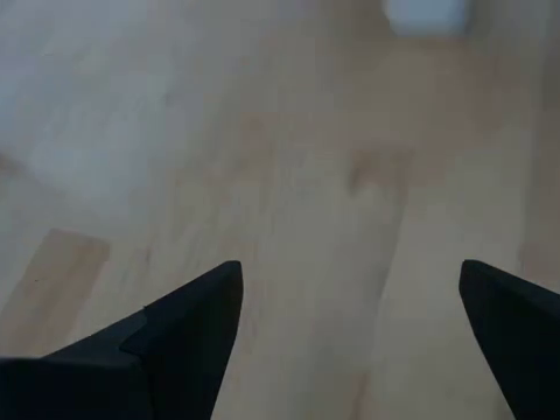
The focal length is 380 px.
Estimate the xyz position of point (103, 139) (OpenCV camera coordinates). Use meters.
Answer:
(-0.105, -0.042, 0.237)

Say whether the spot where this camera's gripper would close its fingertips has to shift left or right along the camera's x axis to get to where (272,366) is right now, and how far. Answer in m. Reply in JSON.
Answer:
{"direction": "left", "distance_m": 0.024}

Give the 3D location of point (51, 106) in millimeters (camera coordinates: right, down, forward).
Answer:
(-151, -69, 267)

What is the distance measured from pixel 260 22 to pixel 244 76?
42 mm

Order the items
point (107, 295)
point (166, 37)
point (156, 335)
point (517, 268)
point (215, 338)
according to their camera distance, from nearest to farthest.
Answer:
1. point (156, 335)
2. point (215, 338)
3. point (517, 268)
4. point (107, 295)
5. point (166, 37)

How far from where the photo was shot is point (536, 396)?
0.070 meters

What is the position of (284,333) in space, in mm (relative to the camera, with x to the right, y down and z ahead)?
(2, 50, 155)

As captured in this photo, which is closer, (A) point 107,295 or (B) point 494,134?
(B) point 494,134

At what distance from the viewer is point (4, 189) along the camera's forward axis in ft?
0.811

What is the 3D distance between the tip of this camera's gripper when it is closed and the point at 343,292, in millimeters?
48

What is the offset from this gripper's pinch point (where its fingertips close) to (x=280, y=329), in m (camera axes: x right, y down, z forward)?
(-0.021, 0.029, 0.048)

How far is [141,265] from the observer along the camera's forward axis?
191 millimetres

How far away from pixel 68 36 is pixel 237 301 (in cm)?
28.5

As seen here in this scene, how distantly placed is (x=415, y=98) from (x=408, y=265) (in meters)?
0.084

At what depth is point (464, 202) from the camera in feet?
0.496

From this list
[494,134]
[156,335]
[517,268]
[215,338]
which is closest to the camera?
[156,335]

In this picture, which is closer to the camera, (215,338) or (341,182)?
(215,338)

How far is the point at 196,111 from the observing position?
222 millimetres

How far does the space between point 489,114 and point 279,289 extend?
12.3 cm

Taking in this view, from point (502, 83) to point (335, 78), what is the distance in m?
0.082

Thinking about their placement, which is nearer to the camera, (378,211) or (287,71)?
(378,211)

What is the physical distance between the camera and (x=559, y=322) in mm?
63

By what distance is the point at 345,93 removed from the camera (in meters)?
0.193

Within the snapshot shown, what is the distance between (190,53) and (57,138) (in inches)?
3.92

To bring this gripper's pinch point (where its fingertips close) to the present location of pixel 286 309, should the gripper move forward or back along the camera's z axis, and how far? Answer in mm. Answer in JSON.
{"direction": "forward", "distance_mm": 51}

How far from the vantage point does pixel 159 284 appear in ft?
0.603

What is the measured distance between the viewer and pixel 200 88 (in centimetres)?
22.9
